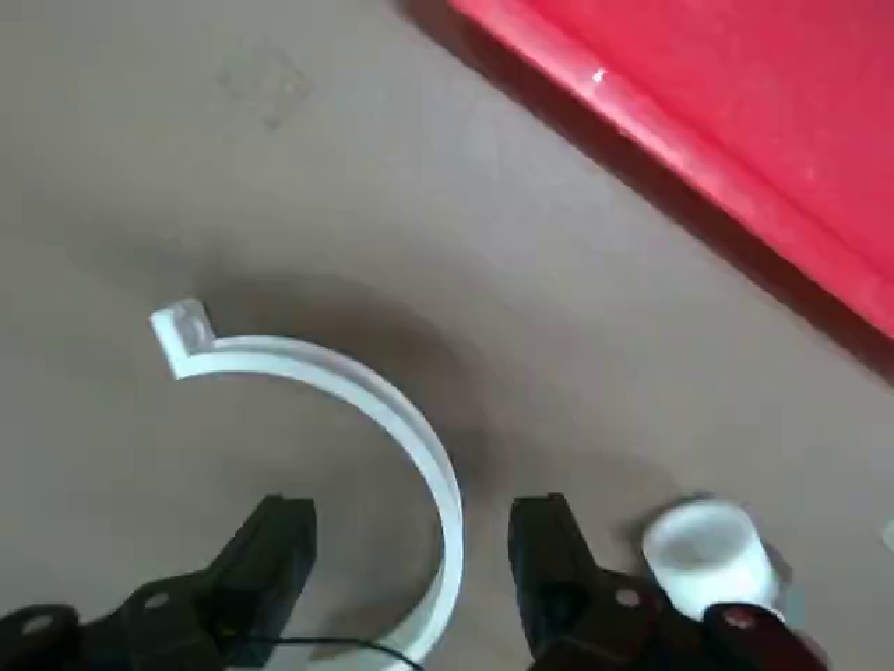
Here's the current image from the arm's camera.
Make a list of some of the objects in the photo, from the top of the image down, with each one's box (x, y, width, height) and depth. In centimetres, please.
red plastic tray: [451, 0, 443, 337], 19.0 cm
white curved plastic part: [151, 299, 313, 372], 19.6 cm
white curved plastic part: [643, 500, 136, 119], 19.2 cm

